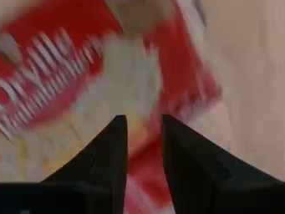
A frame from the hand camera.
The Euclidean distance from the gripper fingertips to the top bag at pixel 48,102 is 6.0 cm.
